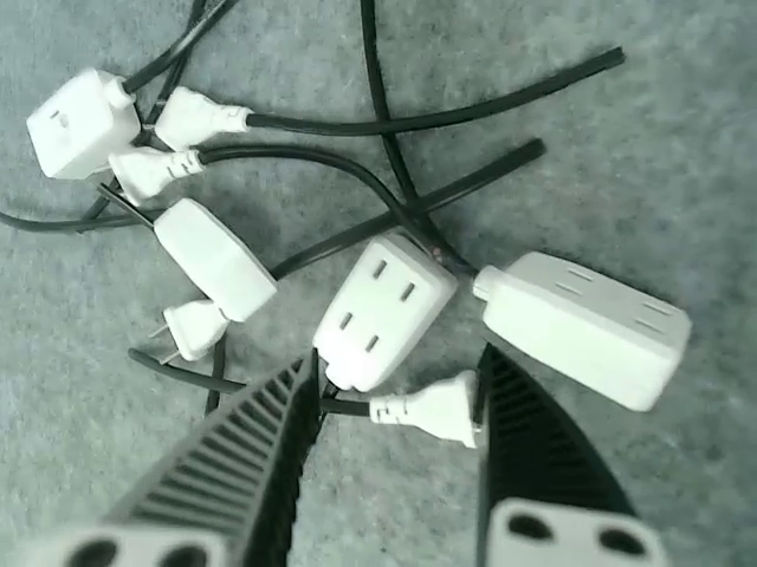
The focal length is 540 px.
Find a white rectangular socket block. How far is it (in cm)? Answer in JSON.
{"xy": [395, 289], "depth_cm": 17.0}
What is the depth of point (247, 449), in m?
0.093
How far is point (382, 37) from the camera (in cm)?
16.7
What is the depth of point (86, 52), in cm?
21.7
